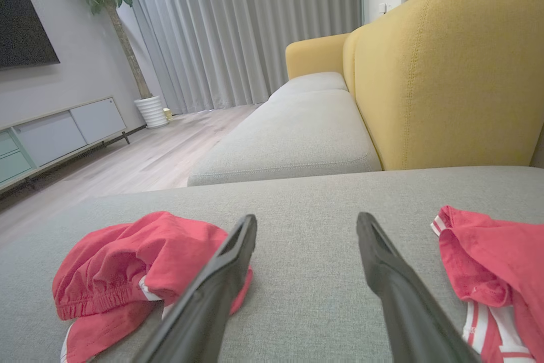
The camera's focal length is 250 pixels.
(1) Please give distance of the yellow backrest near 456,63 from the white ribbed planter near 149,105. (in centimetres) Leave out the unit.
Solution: 359.4
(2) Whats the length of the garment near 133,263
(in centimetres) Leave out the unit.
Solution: 17.8
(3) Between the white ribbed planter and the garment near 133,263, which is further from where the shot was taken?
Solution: white ribbed planter
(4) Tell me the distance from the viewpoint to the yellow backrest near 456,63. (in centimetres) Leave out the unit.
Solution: 44.4
